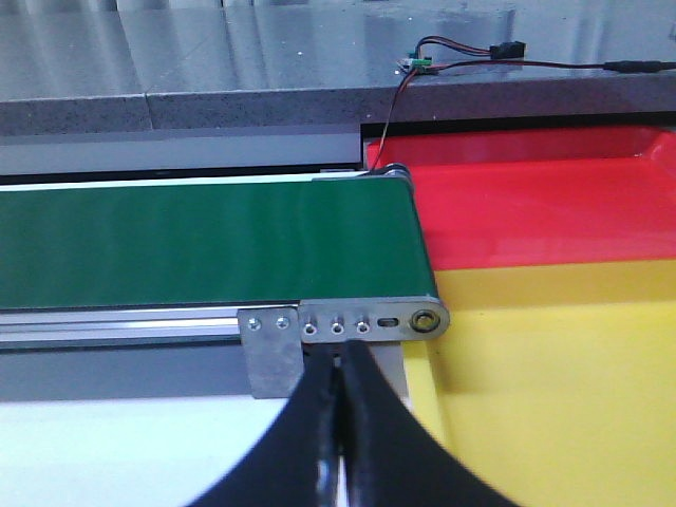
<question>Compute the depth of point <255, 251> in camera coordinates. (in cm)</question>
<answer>33</answer>
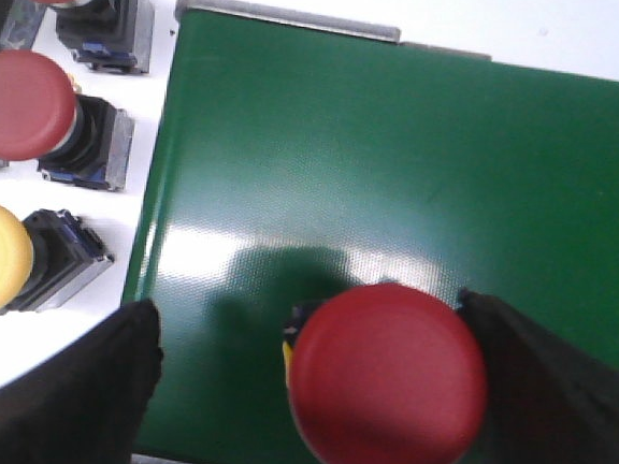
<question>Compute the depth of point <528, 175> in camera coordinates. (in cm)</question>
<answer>18</answer>
